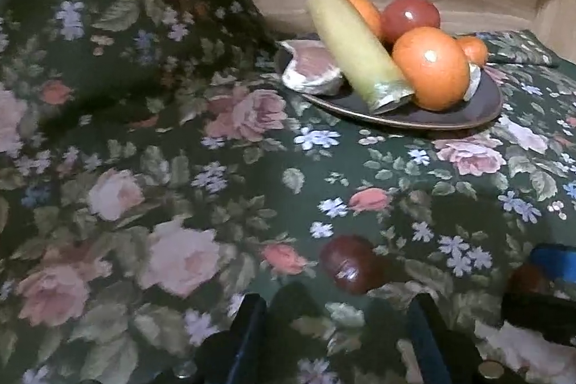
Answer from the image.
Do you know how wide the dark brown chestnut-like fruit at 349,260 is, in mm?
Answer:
28 millimetres, roughly.
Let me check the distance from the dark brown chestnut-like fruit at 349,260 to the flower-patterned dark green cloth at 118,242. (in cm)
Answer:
I'd say 11.2 centimetres.
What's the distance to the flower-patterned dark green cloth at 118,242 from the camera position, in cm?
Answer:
That's 14.7 centimetres.
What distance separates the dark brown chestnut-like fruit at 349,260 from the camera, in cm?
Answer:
14.2 centimetres.
